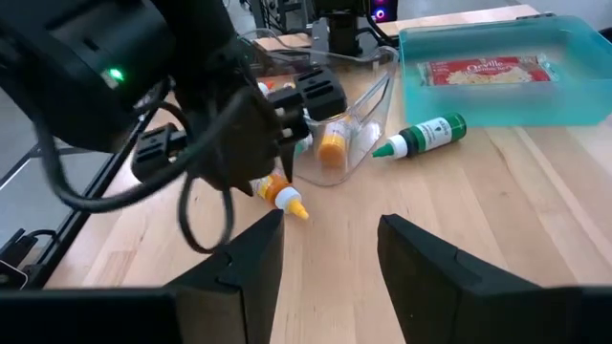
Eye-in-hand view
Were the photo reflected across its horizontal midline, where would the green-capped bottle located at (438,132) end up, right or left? right
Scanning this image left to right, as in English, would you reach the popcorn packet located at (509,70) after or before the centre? after
